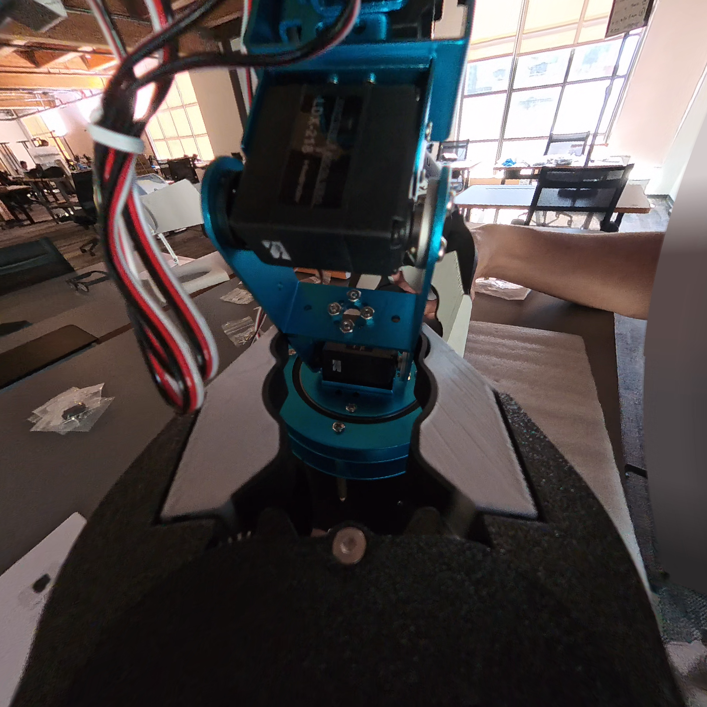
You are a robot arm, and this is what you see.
Input: How far does the camera sit from the dark tabletop at (76,459)? Use centimetres.
Output: 25.8cm, roughly.
Input: point (595,207) further than 400cm from cam
Output: no
Input: Tell me the depth offset from point (504,268) to point (575,129). Use centimetres.
Output: Looks like 412.3cm.
